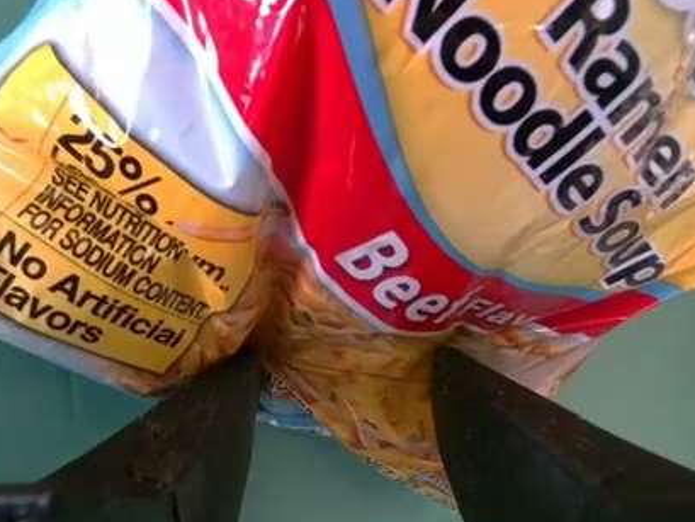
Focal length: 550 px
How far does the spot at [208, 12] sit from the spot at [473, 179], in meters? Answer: 0.037 meters.
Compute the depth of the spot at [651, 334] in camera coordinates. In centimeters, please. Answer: 17.6 centimeters.
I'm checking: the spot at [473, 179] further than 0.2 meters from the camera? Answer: Nope.
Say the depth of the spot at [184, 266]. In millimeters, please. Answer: 76 millimeters.
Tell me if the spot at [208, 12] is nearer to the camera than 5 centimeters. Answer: Nope.
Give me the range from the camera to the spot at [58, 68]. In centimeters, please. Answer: 6.3 centimeters.
